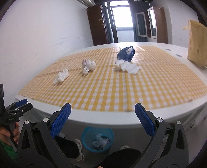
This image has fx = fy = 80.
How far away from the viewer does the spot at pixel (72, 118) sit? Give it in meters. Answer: Roughly 0.172 meters
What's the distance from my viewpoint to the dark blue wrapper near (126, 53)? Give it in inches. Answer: Roughly 14.6 inches
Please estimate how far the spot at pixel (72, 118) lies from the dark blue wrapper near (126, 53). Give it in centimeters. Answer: Roughly 36.1 centimeters
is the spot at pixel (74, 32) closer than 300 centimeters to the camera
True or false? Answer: True
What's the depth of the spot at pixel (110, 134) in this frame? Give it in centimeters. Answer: Roughly 56.1 centimeters
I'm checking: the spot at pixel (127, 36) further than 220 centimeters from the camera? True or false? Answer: True
